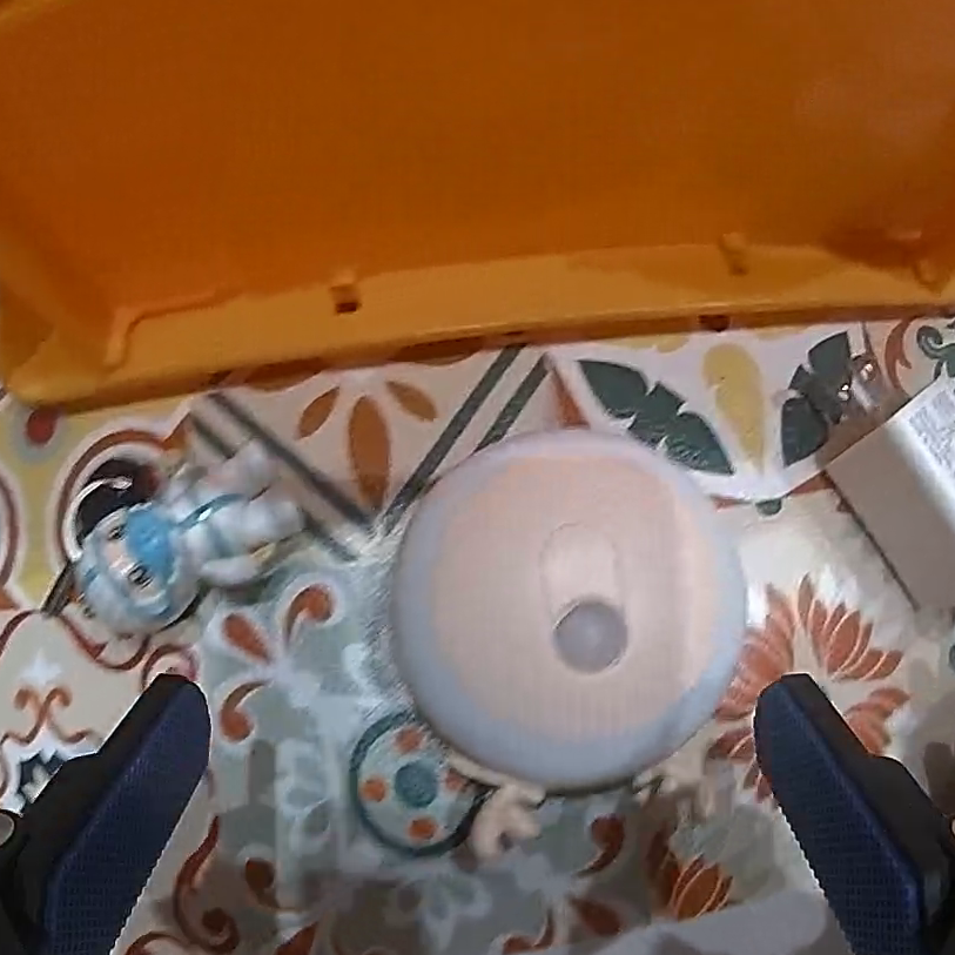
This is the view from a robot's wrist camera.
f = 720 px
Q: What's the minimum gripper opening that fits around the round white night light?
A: Approx. 6.8 centimeters.
